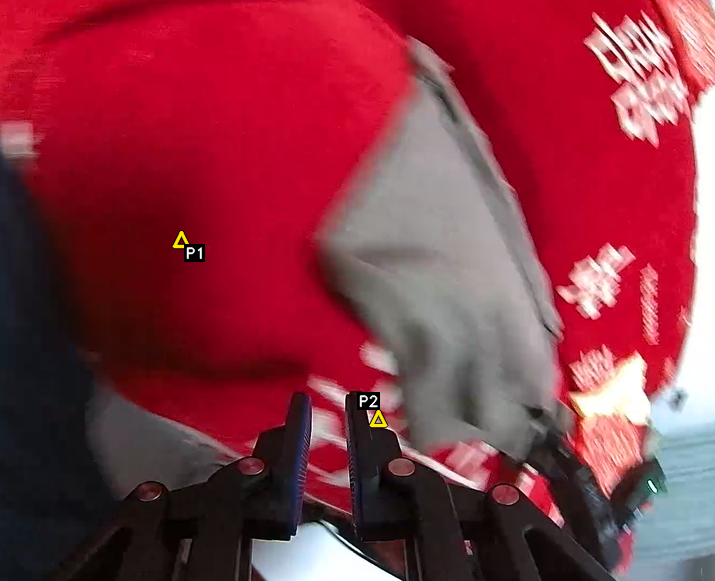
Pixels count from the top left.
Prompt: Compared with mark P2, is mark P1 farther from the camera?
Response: No

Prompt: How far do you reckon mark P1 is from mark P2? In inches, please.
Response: 5.4 in

